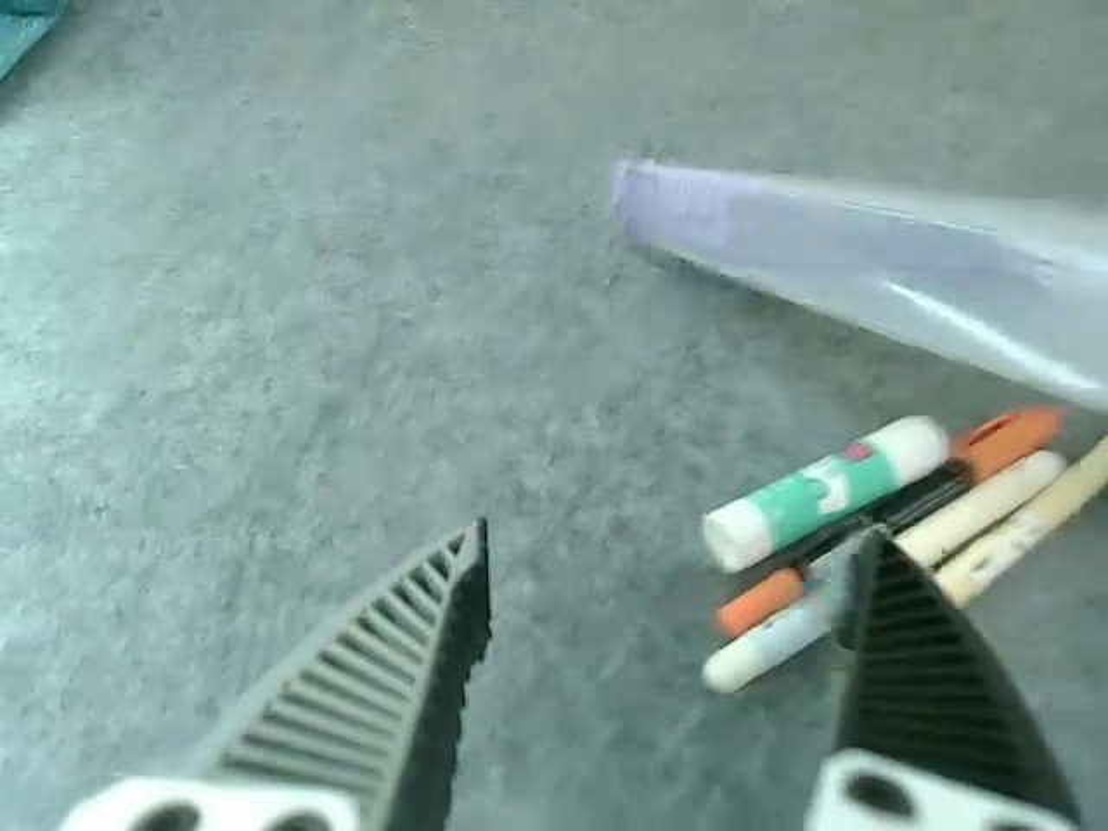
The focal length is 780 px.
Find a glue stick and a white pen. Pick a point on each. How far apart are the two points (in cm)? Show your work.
Glue stick: at (830, 490), depth ≈ 24.0 cm
White pen: at (970, 516), depth ≈ 24.3 cm
Gap in the image plane ≈ 4.5 cm
Depth gap = 24.3 - 24.0 = 0.3 cm
Total distance = √(gap in the image plane² + depth gap²) = √(4.5² + 0.3²) = 4.5 cm
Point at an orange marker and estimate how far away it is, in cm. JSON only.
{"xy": [1004, 435], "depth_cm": 26.1}
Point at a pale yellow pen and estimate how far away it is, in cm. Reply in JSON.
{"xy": [1048, 509], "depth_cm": 24.8}
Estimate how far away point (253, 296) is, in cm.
29.4
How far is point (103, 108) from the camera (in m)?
0.351
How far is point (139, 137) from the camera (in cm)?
34.1
